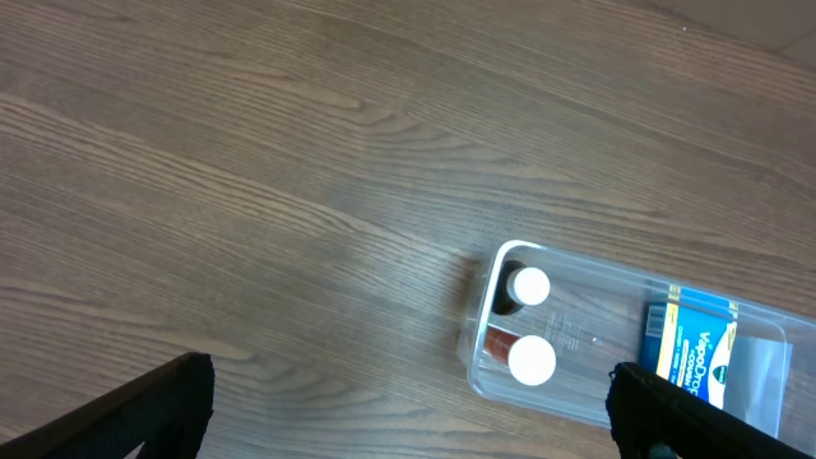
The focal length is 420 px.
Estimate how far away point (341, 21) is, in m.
0.46
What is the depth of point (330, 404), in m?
0.40
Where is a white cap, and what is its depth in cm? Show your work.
Position in the image: (531, 358)
Edge pixels: (531, 335), (531, 385)
Apparent size = 385 − 335 = 50 px
Actual size ≈ 3.5 cm
Distance = focal length × actual size ÷ apparent size = 420 × 3.5 ÷ 50 = 29.4 cm
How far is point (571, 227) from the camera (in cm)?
45.8
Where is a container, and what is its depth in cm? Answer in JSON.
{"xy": [588, 319], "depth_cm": 44.5}
